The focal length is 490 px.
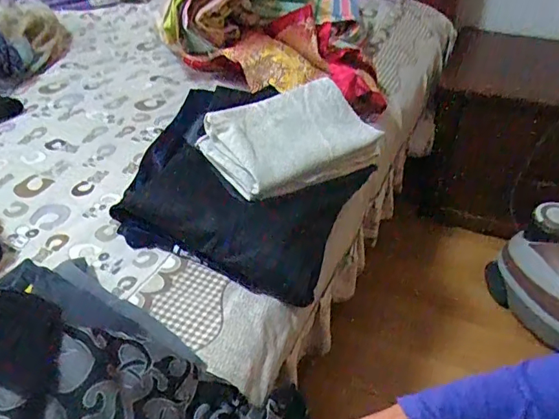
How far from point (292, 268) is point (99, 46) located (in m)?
0.896

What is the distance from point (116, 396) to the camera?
46.0 centimetres

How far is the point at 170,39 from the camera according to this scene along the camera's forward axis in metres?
1.086

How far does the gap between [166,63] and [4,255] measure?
27.89 inches

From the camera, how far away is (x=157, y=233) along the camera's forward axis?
2.249 feet

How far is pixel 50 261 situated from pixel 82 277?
11.0 centimetres

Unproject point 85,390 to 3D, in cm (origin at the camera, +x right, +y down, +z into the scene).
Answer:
(-17.8, 16.6, 44.9)

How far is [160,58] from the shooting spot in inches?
48.70

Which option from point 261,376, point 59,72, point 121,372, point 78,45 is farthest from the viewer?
point 78,45

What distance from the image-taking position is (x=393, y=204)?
3.837 feet

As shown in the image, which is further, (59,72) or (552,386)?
(59,72)

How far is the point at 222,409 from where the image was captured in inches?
21.20

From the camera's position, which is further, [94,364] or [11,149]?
[11,149]

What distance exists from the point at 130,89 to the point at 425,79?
2.554 feet

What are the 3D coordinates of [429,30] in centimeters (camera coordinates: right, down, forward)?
(43.9, -52.4, 143.3)

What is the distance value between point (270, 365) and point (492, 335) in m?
0.833

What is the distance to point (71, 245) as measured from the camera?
0.710m

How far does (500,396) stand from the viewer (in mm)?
440

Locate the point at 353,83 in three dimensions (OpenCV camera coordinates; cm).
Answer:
(14.3, -24.4, 94.6)

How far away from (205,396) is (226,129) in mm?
354

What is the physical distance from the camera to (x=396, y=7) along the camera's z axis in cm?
132.4

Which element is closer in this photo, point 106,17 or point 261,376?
point 261,376

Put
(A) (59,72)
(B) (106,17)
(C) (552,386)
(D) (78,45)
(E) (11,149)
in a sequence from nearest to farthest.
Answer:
(C) (552,386) → (E) (11,149) → (A) (59,72) → (D) (78,45) → (B) (106,17)
